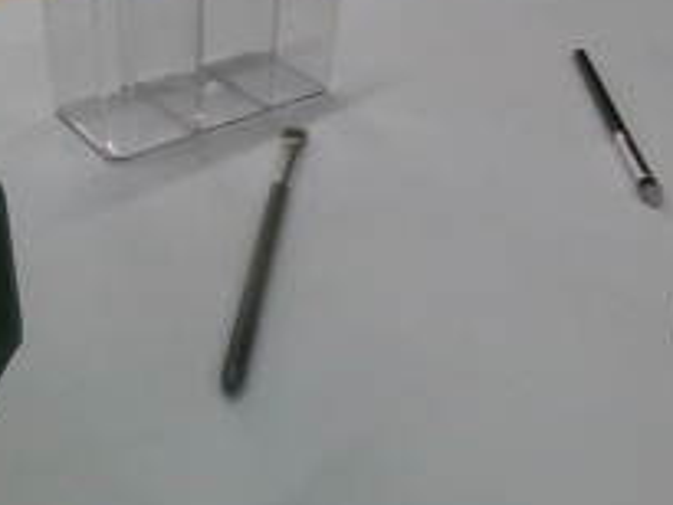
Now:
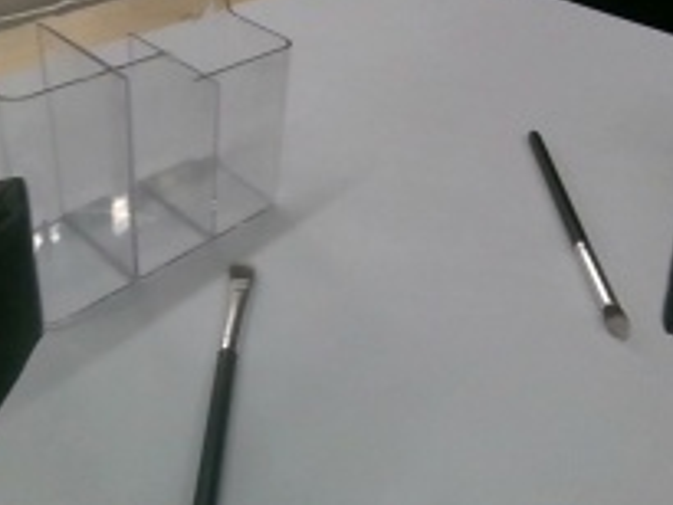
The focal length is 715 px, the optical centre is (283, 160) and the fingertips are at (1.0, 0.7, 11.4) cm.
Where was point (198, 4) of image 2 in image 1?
out of view
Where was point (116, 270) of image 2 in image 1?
[180, 125]
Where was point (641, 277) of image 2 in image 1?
out of view
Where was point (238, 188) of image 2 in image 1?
[293, 76]
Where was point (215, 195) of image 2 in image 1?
[271, 80]
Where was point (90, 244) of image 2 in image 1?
[157, 105]
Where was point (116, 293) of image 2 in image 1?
[179, 141]
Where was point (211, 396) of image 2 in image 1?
[262, 219]
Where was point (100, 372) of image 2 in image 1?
[161, 198]
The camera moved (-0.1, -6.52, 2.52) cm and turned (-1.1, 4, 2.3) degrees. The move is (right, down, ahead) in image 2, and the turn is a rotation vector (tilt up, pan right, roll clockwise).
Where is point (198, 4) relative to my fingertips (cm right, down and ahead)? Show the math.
In image 1: out of view, so can't triangulate
Estimated depth ≈ 32.0 cm
Right of the camera = (x − centre x) × depth ÷ focal length = (198 − 283) × 32.0 ÷ 715 = -3.8 cm
Down from the camera = (y − centre y) × depth ÷ focal length = (4 − 160) × 32.0 ÷ 715 = -7.0 cm
From the fingertips = (right, down, depth) − fingertips = (-3.8, -7.0, 32.0) − (1.0, 0.7, 11.4) = (-4.8, -7.7, 20.6) cm
Is that point where the fingertips would close? no
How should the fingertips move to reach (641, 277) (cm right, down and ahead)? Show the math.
In image 1: out of view, so can't triangulate
Estimated depth ≈ 32.2 cm
Right of the camera = (x − centre x) × depth ÷ focal length = (641 − 283) × 32.2 ÷ 715 = 16.1 cm
Down from the camera = (y − centre y) × depth ÷ focal length = (277 − 160) × 32.2 ÷ 715 = 5.3 cm
From the fingertips = (right, down, depth) − fingertips = (16.1, 5.3, 32.2) − (1.0, 0.7, 11.4) = (15.1, 4.6, 20.8) cm
Is that point where the fingertips would close? no
